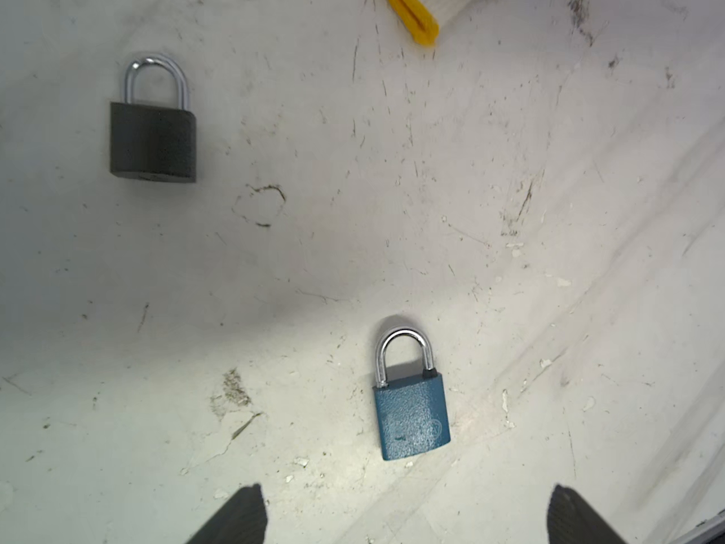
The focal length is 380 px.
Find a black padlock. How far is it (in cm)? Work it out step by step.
Location: (153, 140)
Opposite edges: (153, 53), (153, 181)
Size in the image = 181 - 53 = 128 px
Physical size ≈ 5.7 cm
Depth = focal length · physical size / size in the image = 380 · 5.7 / 128 = 16.9 cm
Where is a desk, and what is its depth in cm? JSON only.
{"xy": [54, 313], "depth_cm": 16.7}
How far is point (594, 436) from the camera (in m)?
0.24
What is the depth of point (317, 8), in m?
0.19
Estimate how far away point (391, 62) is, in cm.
20.1
